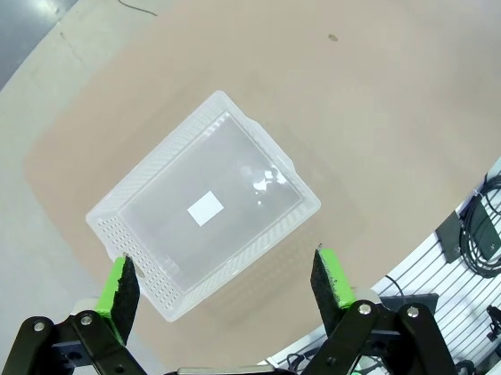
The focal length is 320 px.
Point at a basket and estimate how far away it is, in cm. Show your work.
Location: (152, 159)
Edges: (150, 152), (250, 264)
Size in the image = sqrt((250 - 150)**2 + (264 - 152)**2) = 150 px
True size ~ 21.5 cm
Distance = focal length * true size / size in the image = 320 * 21.5 / 150 = 45.9 cm
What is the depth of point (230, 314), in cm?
51.6
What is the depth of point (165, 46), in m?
0.526
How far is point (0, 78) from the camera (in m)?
1.626
